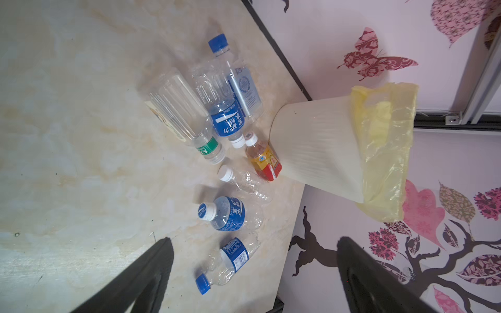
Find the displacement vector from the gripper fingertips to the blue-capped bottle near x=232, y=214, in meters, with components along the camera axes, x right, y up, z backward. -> (-0.041, -0.070, -0.251)
